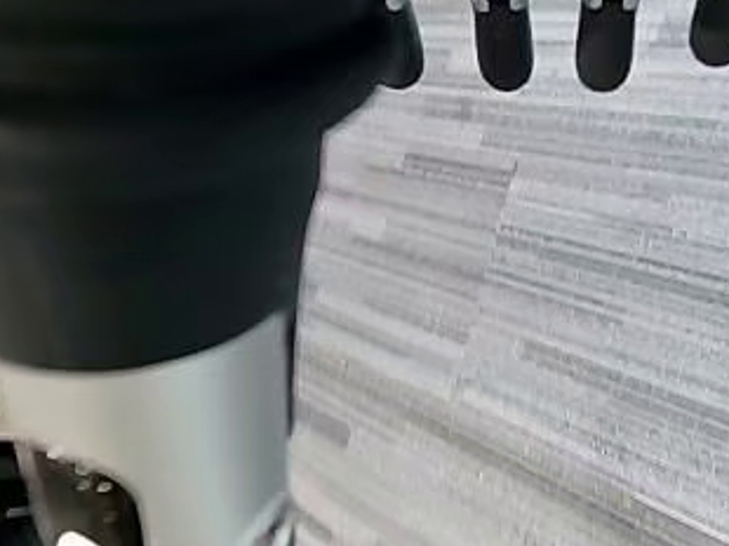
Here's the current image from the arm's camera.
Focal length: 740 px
depth at the point at (403, 149) - 88 cm.
Distance (the point at (396, 511), the point at (290, 220)) - 78 cm.
range to the point at (537, 241) - 73 cm.
the point at (718, 255) ↔ the point at (386, 485) distance - 43 cm.
the point at (718, 255) distance to camera - 59 cm.
the point at (386, 485) z-depth - 82 cm.
more remote of the point at (290, 220) and the point at (452, 429) - The point at (452, 429).
